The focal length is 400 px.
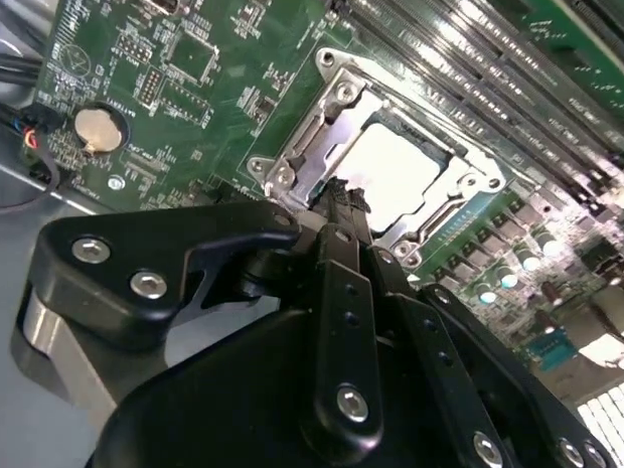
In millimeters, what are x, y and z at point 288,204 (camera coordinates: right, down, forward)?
(-11, -14, 189)

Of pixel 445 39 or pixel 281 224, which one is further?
pixel 445 39

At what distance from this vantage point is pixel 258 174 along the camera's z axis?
18.5cm

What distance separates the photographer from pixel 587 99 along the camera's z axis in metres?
0.159

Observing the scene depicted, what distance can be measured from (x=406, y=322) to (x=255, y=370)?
3.9 cm

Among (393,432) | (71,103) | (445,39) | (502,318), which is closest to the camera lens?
(393,432)

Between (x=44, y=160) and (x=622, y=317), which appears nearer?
(x=44, y=160)

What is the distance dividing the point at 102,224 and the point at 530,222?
0.613ft

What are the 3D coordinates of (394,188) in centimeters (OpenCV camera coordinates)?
(3.7, -2.0, 17.9)

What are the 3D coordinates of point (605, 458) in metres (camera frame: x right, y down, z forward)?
(0.059, 0.045, 0.080)

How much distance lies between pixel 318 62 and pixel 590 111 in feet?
0.370

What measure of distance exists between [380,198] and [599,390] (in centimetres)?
15.9

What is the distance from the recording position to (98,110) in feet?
0.543

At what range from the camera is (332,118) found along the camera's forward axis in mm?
165

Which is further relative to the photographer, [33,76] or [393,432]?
[33,76]

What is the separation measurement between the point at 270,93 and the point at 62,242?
0.116 meters

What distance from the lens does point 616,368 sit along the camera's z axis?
20.8 cm

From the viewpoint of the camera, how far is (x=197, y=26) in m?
0.152

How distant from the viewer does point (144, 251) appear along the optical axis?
0.252ft

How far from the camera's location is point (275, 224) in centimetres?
10.7

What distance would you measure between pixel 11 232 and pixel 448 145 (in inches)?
7.34

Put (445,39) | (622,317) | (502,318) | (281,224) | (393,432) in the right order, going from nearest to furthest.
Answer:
(393,432) → (281,224) → (445,39) → (622,317) → (502,318)

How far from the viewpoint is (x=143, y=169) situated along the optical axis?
0.187m
